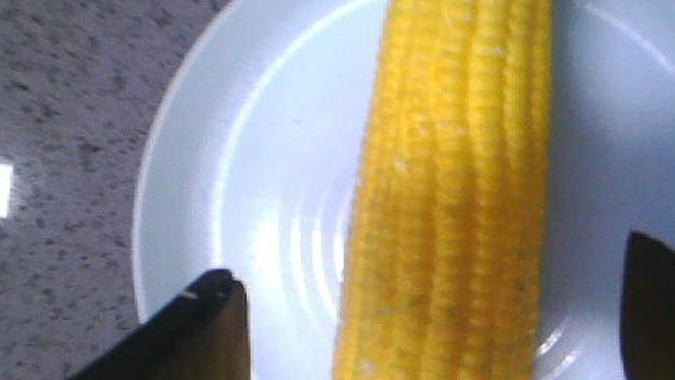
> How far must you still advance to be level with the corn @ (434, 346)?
About 1.4in.
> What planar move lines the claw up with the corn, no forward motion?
0.0in to the left and 1.3in down, then it's aligned.
